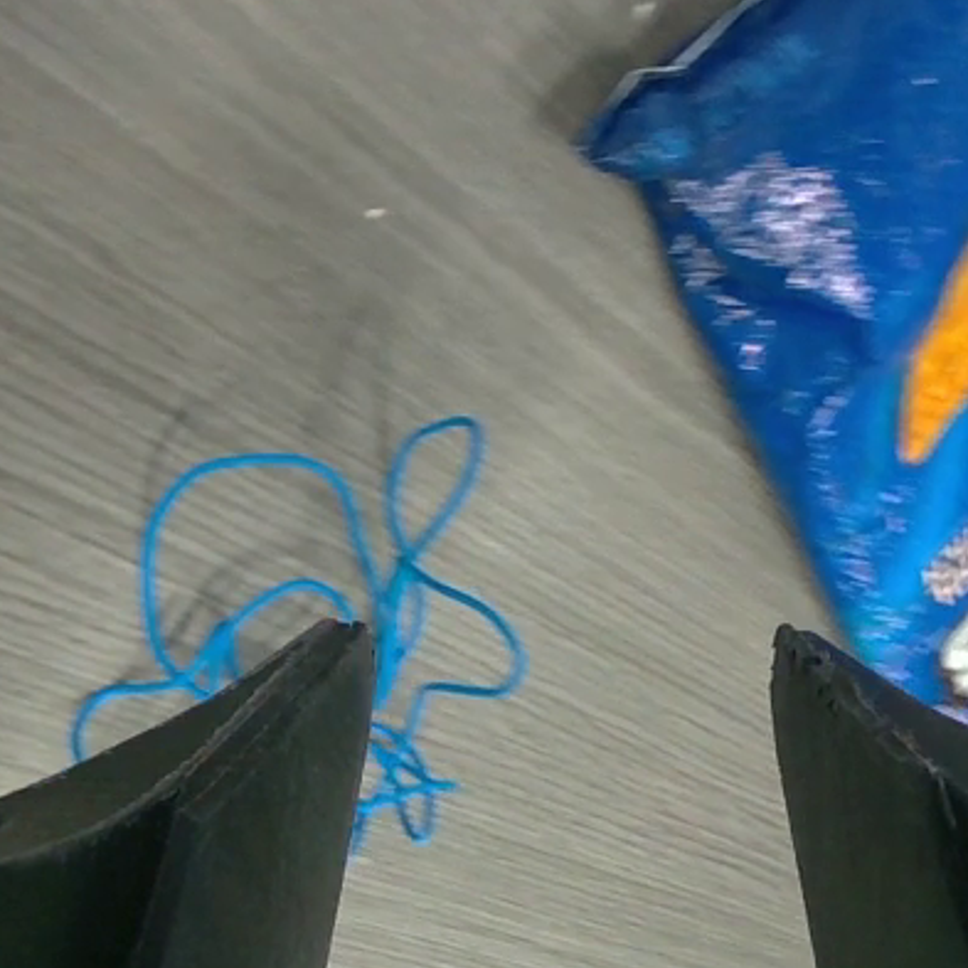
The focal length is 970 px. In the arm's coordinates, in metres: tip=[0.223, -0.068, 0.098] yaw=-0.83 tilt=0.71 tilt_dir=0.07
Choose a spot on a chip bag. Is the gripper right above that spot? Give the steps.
Chip bag: at (942, 181)
Going straight down, the gripper lands at: (395, 508)
Gap right in the picture ≈ 0.112 m
Gap up in the picture ≈ 0.071 m
Picture right, in the arm's axes = (cos(yaw), sin(yaw)) = (cos(-0.83), sin(-0.83)) = (0.675, -0.738)
Picture up, in the arm's axes = (-sin(yaw), cos(yaw)) = (0.738, 0.675)
Move = gap right · picture right + gap up · picture up = 0.112 · (0.675, -0.738) + 0.071 · (0.738, 0.675) = (0.128, -0.035) m
New position = tip + move = (0.223, -0.068) + (0.128, -0.035) = (0.351, -0.103) m
Distance to move = √(0.128² + (-0.035)²) = 0.133 m
Lined up (within 0.02 m)? 0.133 ≥ 0.02, so no
